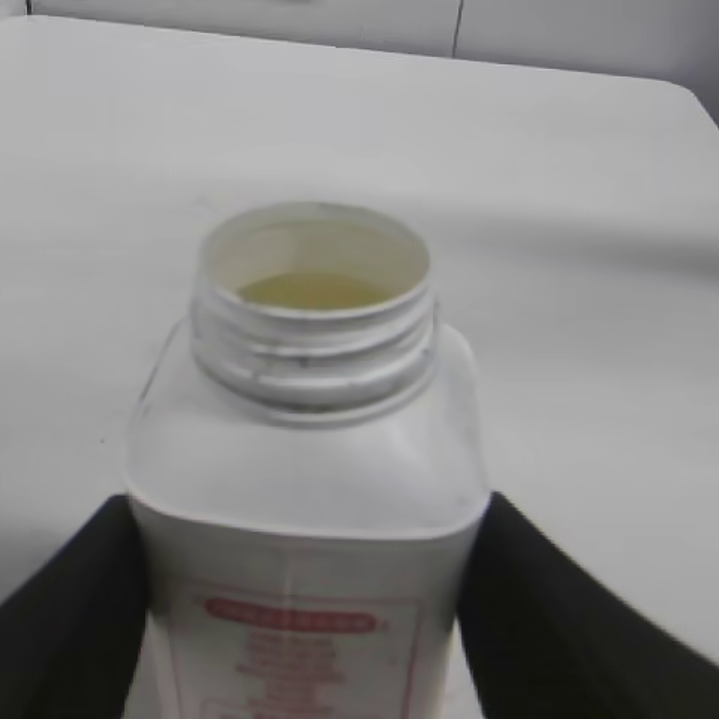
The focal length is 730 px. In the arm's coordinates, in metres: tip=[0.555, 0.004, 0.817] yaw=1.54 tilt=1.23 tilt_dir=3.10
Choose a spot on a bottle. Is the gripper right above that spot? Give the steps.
Bottle: pixel (309, 493)
Where the gripper would land: (304, 552)
Gap right in the picture ≈ 0.000 m
Gap up in the picture ≈ -0.006 m (as if seen from straight overhead; perspective puts the point's pixel above the landing spot)
Picture right, in the arm's axes = (cos(yaw), sin(yaw)) = (cos(1.54), sin(1.54)) = (0.031, 1.000)
Picture up, in the arm's axes = (-sin(yaw), cos(yaw)) = (-1.000, 0.031)
Move = gap right · picture right + gap up · picture up = 0.000 · (0.031, 1.000) + (-0.006) · (-1.000, 0.031) = (0.006, 0.000) m
Goal = tip + move = (0.555, 0.004) + (0.006, 0.000) = (0.561, 0.004) m
Distance to move = √(0.006² + 0.000²) = 0.006 m
Lined up (within 0.02 m)? 0.006 < 0.02, so yes
